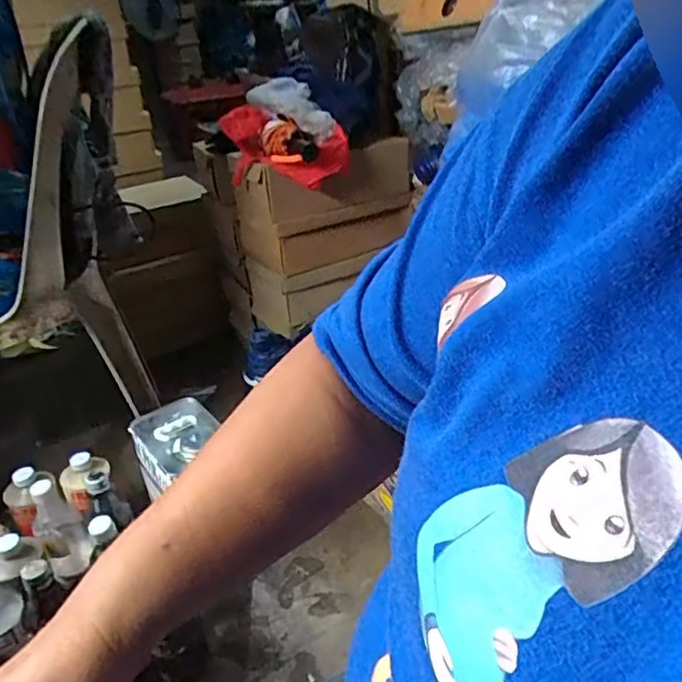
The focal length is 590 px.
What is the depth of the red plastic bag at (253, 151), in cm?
105.4
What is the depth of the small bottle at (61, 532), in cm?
87.0
